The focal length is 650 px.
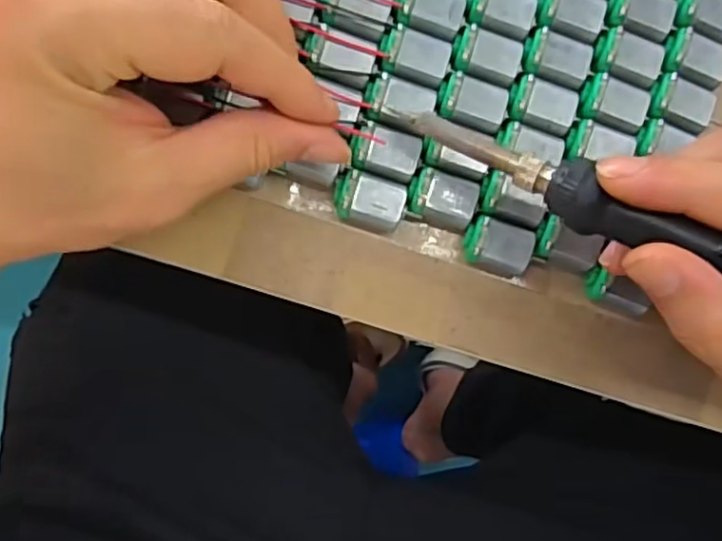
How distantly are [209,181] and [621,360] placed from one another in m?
0.184

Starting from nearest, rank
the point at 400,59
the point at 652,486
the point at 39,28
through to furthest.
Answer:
the point at 39,28 → the point at 400,59 → the point at 652,486

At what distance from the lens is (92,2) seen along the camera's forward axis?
0.168 meters

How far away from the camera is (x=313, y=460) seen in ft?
1.337

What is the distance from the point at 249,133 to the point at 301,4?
2.72 inches

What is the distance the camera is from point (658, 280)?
178 millimetres

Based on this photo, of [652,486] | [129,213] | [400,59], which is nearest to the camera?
[129,213]

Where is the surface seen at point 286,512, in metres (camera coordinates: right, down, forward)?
(-0.044, 0.146, 0.390)

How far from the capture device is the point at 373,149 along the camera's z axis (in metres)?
0.251

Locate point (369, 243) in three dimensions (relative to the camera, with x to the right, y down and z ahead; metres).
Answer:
(0.004, -0.011, 0.267)

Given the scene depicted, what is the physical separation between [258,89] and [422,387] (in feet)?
2.652

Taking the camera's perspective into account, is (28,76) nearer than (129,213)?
Yes

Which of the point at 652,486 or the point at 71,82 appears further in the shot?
the point at 652,486

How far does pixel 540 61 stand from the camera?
0.255m

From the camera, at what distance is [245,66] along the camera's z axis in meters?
0.193

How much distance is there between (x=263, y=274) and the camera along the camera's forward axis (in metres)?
0.264

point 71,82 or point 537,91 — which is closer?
point 71,82

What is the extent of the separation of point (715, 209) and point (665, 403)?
0.126 metres

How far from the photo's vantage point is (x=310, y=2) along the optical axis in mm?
250

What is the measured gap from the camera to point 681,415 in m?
0.270

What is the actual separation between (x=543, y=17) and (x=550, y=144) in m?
0.050

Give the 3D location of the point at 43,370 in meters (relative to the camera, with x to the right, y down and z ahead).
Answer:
(-0.190, 0.061, 0.408)

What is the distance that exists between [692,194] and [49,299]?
0.386 metres
